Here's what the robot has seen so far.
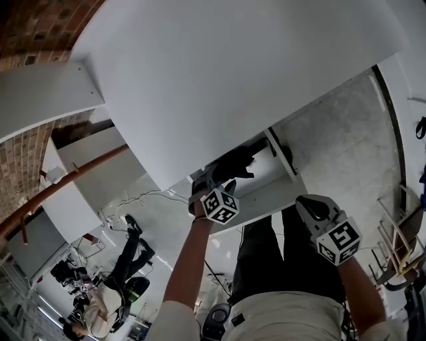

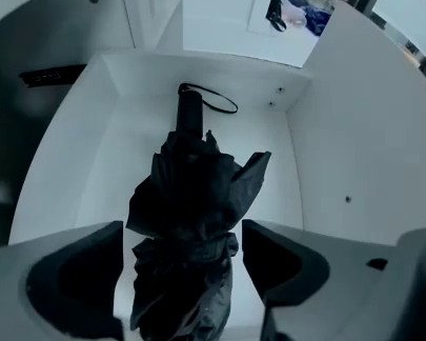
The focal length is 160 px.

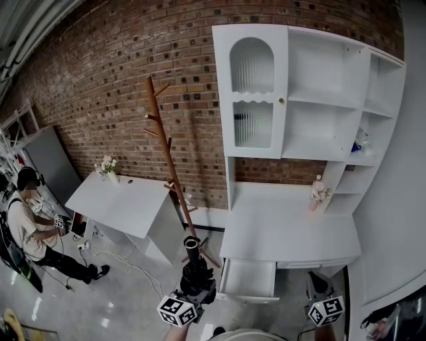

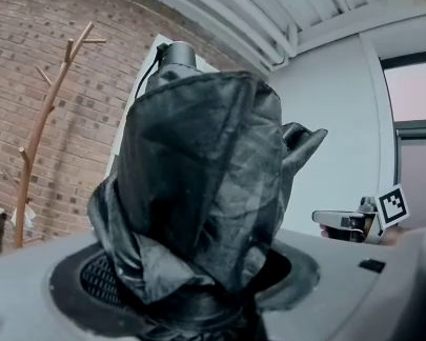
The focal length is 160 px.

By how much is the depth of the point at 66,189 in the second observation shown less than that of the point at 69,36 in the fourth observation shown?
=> 38.0 centimeters
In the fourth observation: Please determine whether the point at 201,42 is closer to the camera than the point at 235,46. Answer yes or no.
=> Yes
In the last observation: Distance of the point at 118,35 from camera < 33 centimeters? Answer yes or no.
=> No
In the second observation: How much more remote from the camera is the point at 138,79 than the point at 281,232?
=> 9.9 centimeters
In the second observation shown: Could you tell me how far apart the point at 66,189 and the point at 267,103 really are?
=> 31.1 centimeters
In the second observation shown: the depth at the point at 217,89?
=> 21.3 centimeters
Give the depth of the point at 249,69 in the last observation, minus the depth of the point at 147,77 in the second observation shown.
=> 130.9 centimeters
